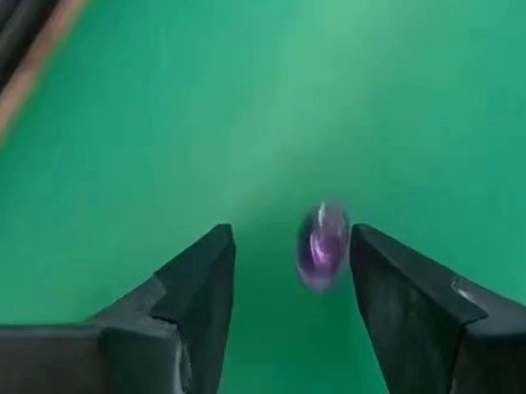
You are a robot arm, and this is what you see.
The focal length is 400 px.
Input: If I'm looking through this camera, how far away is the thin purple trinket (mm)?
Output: 112 mm
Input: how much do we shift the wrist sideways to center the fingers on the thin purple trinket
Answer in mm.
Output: 9 mm to the right
